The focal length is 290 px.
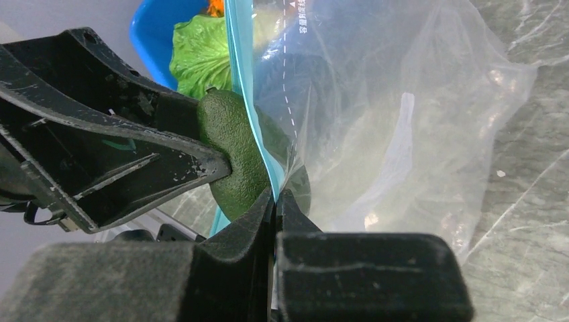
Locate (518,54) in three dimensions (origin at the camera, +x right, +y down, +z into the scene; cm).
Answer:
(25.3, -11.7, 31.8)

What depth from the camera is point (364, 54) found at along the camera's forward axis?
37.6cm

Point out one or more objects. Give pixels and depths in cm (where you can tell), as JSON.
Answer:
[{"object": "teal zipper", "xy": [239, 68]}, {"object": "zip-top bag", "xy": [402, 121], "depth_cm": 36.0}]

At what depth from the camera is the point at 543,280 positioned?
0.893ft

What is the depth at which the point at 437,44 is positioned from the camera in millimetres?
351

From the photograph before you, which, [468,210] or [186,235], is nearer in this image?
[468,210]

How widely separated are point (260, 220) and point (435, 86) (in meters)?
0.329

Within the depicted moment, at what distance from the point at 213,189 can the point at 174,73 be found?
10.23 inches

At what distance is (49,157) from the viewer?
0.459ft

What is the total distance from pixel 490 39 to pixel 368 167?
202 mm

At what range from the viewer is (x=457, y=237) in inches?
12.25

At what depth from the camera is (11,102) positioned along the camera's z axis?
5.10 inches

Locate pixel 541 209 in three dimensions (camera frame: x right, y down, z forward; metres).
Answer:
(0.247, 0.049, 0.283)

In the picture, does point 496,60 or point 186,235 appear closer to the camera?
point 496,60

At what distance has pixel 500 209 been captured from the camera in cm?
29.8

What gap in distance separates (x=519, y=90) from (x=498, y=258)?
0.180 meters

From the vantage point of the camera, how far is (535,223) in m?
0.283

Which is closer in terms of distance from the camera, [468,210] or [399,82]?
[468,210]
